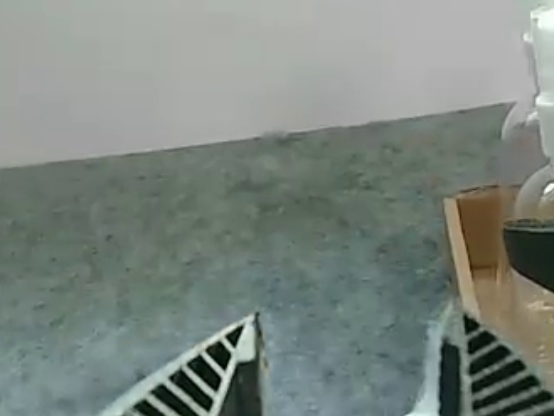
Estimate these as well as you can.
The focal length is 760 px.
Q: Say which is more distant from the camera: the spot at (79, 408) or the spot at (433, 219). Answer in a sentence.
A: Of the pair the spot at (79, 408) and the spot at (433, 219), the one farther out is the spot at (433, 219).
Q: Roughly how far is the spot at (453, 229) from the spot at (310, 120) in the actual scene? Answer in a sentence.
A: The actual distance between the spot at (453, 229) and the spot at (310, 120) is close to 179 millimetres.
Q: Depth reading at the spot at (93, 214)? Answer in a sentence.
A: The distance between the camera and the spot at (93, 214) comes out to 429 millimetres.
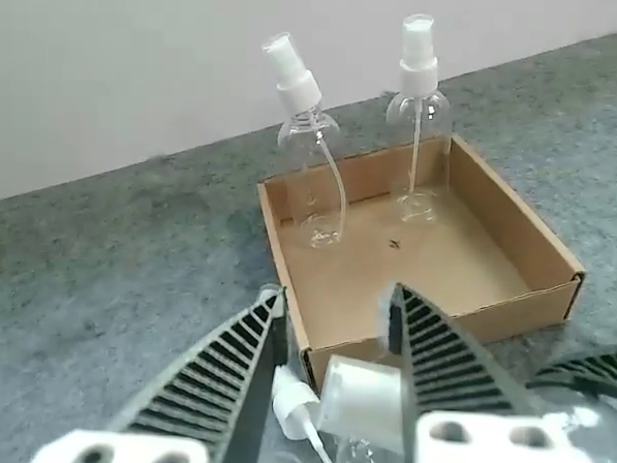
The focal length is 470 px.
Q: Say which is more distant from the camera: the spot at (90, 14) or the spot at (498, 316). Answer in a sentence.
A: Of the pair the spot at (90, 14) and the spot at (498, 316), the one farther out is the spot at (90, 14).
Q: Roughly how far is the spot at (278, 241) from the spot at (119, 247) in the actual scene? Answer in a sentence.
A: The actual distance between the spot at (278, 241) and the spot at (119, 247) is close to 154 millimetres.
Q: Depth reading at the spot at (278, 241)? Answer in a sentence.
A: The distance between the camera and the spot at (278, 241) comes out to 288 millimetres.
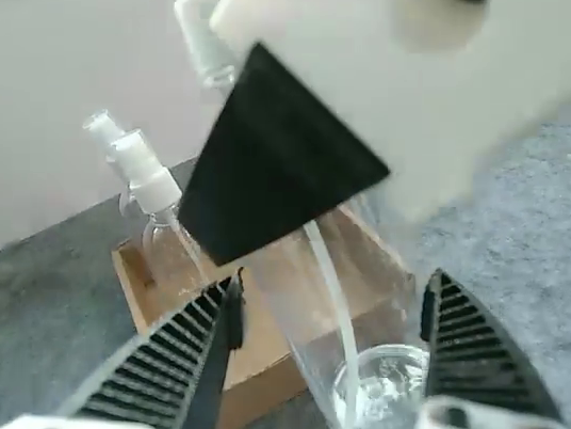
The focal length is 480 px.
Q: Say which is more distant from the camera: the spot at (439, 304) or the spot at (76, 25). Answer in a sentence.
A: Of the pair the spot at (439, 304) and the spot at (76, 25), the one farther out is the spot at (76, 25).
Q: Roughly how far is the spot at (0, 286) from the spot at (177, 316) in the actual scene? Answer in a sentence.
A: The actual distance between the spot at (0, 286) and the spot at (177, 316) is close to 397 millimetres.
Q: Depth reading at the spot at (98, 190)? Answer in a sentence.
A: The distance between the camera and the spot at (98, 190) comes out to 490 millimetres.
